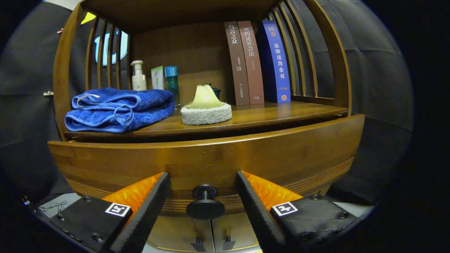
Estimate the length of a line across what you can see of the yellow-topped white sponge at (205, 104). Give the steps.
Physical span ~ 6.0 cm
Edges: (185, 105), (227, 103)
Span in pixels = sqrt((227 - 185)**2 + (105 - 103)**2) = 42 px
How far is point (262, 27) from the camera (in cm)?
30.9
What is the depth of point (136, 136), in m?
0.177
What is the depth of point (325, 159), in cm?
13.9
